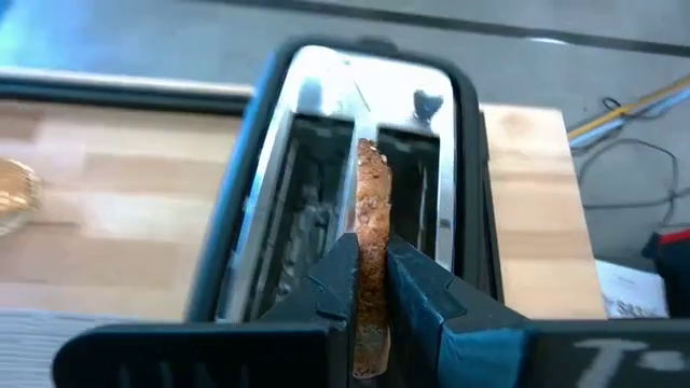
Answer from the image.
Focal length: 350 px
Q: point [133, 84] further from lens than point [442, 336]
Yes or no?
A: yes
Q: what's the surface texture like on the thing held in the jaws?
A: rough, brown and crumbly
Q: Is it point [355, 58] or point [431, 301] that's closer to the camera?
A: point [431, 301]
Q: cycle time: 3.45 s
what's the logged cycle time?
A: The cycle time is 3.45 s.
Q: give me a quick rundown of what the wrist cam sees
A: A dark gripper is holding a slice of brown bread edge-on over a toaster with two open slots and a shiny metal top. There's light wood on both sides of the toaster, with a round tan item partly visible at the left edge. A grey floor and some cables show in the background.
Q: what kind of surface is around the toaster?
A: It's a light wooden surface.
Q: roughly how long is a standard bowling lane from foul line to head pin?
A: about 18.3 m (60 ft)
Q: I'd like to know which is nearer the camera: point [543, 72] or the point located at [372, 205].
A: the point located at [372, 205]
